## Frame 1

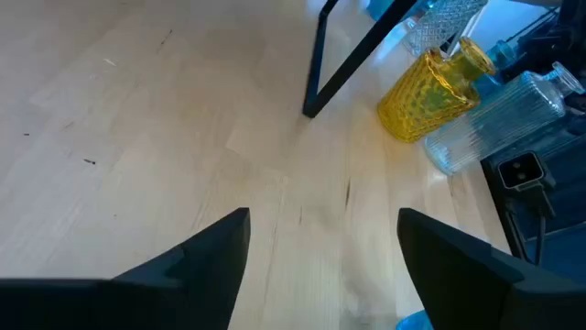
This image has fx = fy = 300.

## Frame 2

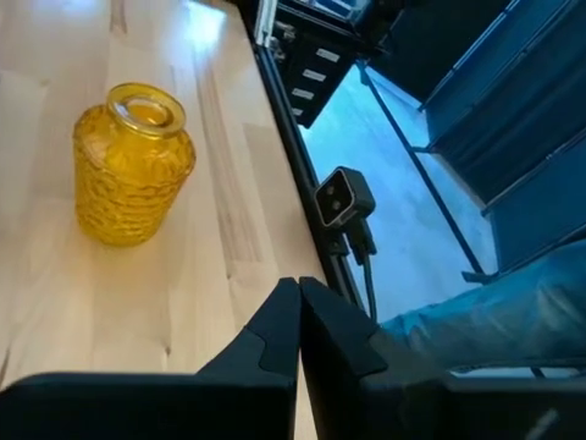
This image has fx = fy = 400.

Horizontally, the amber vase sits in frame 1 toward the right.
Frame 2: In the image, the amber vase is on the left.
